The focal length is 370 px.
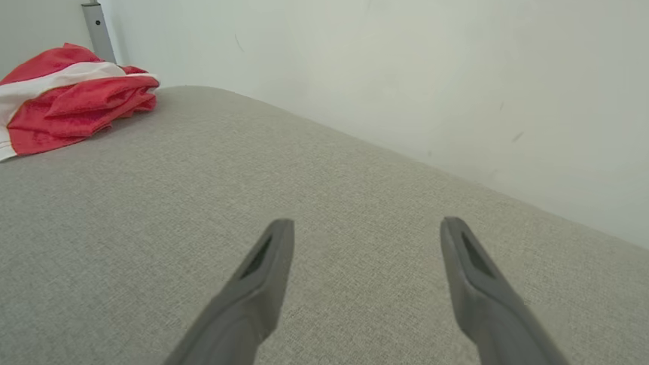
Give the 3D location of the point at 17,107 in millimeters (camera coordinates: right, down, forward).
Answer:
(-286, -71, 379)

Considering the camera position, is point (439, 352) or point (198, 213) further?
point (198, 213)

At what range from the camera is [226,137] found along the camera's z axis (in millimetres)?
397

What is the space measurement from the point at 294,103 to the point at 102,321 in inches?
21.49

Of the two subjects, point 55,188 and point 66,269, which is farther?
point 55,188

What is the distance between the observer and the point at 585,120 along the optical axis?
0.39 meters

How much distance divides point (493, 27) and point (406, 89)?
5.88 inches

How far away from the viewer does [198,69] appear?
860 mm

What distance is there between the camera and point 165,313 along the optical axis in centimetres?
21.0

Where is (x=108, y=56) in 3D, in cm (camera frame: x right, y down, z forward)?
(-55.7, -32.6, 103.4)

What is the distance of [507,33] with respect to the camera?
1.370 ft

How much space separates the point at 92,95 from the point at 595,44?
0.52 m

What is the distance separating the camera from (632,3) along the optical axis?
32.7cm

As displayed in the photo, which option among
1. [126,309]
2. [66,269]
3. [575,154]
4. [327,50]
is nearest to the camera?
[126,309]

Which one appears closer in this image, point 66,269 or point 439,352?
point 439,352

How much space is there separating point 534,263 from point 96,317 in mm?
272

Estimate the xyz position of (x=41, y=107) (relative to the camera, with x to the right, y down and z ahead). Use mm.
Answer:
(-266, -71, 381)

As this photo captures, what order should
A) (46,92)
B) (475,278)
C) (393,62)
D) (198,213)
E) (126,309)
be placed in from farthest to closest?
(393,62) > (46,92) > (198,213) > (126,309) > (475,278)

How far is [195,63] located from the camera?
2.814ft

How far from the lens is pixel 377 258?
0.24 metres

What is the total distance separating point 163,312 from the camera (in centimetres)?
21.0

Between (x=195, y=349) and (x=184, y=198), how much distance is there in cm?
24.4

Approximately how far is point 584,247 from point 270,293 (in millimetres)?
283
